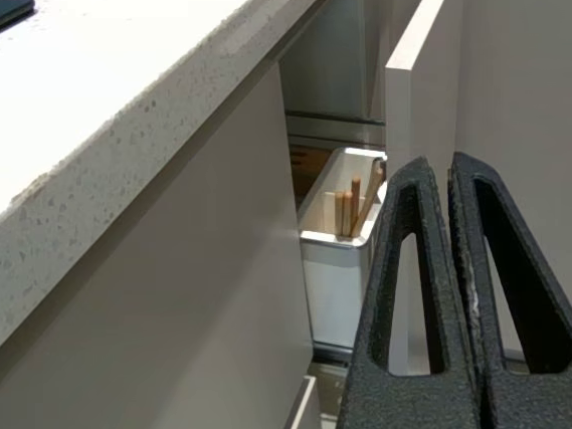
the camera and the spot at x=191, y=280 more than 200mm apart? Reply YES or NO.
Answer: YES
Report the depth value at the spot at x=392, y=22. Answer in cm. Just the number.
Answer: 76.8
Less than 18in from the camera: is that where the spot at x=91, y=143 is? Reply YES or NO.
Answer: YES
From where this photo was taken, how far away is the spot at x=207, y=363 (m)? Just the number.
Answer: 0.442
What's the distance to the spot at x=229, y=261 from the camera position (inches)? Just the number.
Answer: 18.0
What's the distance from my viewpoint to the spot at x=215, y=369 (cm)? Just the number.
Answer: 45.9
